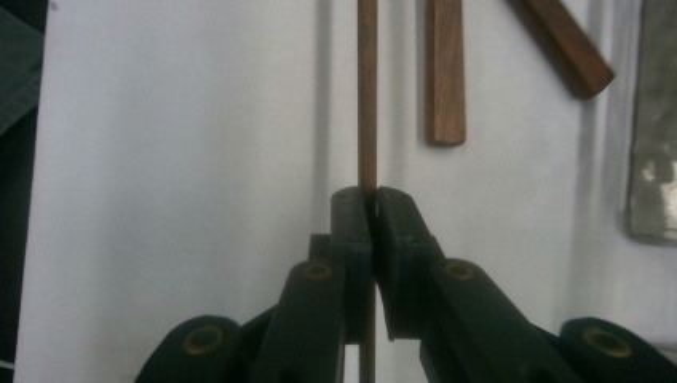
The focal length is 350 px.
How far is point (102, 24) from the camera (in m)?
0.135
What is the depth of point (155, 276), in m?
0.137
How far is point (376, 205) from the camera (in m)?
0.095
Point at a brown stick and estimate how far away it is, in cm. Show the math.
Location: (444, 83)
Endpoints: (427, 72), (463, 72)
Span in pixels = 463 - 427 = 36 px
Real span ~ 1.5 cm
Distance = focal length * real span / span in pixels = 350 * 1.5 / 36 = 14.6 cm
